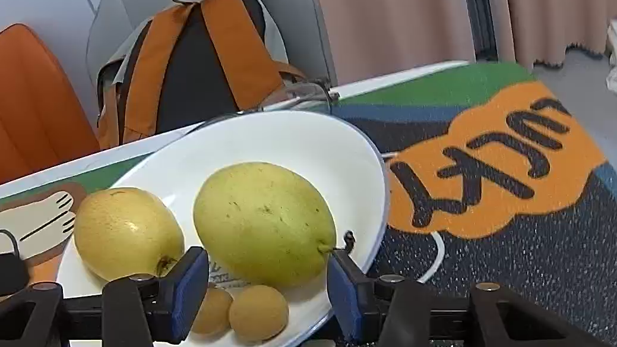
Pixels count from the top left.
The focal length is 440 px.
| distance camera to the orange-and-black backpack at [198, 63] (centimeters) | 65.2 |
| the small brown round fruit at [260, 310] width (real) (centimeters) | 2.8 |
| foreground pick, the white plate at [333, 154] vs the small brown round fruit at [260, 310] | small brown round fruit |
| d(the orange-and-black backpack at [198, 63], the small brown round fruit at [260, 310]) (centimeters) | 51.0 |
